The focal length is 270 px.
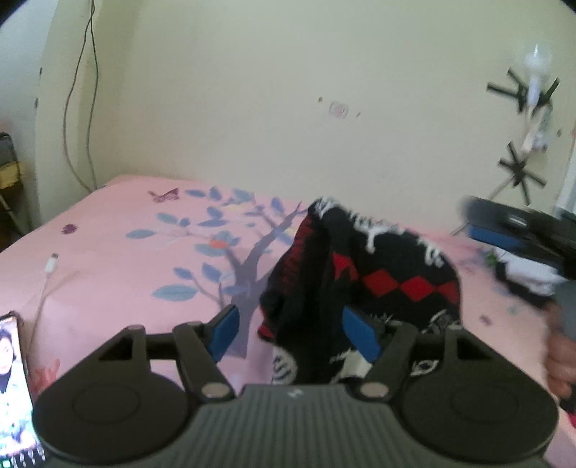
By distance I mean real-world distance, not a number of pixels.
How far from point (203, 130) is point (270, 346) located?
45.1 cm

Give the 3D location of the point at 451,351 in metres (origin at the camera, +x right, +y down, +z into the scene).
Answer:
(0.051, 0.034, 0.072)

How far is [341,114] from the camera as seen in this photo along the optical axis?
0.47 meters

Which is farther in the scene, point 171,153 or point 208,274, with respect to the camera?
point 171,153

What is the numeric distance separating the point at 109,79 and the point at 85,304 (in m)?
0.55

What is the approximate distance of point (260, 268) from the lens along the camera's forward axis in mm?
326

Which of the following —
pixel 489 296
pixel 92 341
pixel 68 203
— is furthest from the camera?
pixel 68 203

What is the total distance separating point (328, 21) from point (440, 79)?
0.26 meters

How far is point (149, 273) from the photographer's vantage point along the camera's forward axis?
0.862 feet

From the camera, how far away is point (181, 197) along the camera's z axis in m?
0.47

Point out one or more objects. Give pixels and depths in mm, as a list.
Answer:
- pink bedsheet (119, 259): 266 mm

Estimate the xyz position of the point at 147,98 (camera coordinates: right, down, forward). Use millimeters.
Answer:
(-319, -320, 449)

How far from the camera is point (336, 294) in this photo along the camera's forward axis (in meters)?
0.17

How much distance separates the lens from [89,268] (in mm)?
235

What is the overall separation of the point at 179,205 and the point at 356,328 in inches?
16.14

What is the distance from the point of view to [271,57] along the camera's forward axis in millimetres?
421

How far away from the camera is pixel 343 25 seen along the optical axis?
1.260 ft

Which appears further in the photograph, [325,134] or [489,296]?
[325,134]
